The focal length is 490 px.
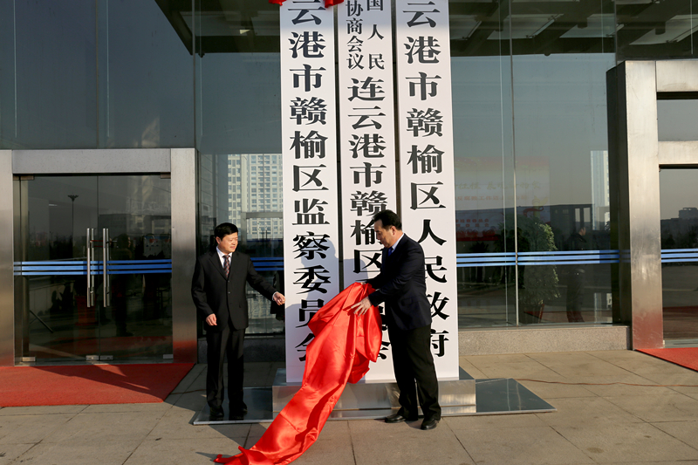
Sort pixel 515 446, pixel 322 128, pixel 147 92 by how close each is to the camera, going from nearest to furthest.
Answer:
1. pixel 515 446
2. pixel 322 128
3. pixel 147 92

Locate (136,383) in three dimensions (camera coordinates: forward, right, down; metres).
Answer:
(5.50, -2.37, 1.69)

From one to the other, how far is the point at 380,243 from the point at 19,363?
524 centimetres

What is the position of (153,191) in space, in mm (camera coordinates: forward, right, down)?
(6547, -2603, -545)

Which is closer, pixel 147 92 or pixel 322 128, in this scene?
pixel 322 128

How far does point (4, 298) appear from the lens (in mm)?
6379

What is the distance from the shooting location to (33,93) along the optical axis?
650cm

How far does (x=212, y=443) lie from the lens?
12.5 ft

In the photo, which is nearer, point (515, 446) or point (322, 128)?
point (515, 446)

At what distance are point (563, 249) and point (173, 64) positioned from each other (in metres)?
5.87

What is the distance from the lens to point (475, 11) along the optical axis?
6.88m

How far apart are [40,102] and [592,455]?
7.31m

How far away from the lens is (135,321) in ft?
21.5

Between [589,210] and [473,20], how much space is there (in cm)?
311

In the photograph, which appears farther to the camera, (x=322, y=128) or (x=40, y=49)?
(x=40, y=49)

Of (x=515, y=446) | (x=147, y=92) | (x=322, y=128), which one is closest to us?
(x=515, y=446)

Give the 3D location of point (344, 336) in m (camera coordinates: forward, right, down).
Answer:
(4.01, -0.04, 0.85)

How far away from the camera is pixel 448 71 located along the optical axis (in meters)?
4.70

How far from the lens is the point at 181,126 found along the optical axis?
6.52 meters

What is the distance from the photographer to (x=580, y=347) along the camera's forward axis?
6.64m

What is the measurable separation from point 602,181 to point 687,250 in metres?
1.58

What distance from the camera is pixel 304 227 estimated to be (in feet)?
15.1

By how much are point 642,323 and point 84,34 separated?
844 cm
